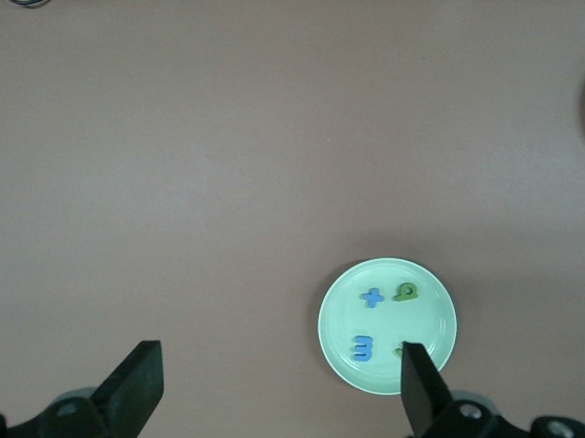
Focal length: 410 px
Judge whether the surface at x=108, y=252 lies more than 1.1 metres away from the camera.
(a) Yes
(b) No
(b) No
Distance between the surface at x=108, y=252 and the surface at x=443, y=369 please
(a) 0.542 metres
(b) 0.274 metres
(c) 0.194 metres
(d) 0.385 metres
(a) 0.542 metres
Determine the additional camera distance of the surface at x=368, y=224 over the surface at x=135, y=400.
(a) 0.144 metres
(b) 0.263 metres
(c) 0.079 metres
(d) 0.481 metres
(d) 0.481 metres
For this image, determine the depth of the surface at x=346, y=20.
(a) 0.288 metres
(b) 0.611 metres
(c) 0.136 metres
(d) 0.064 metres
(b) 0.611 metres
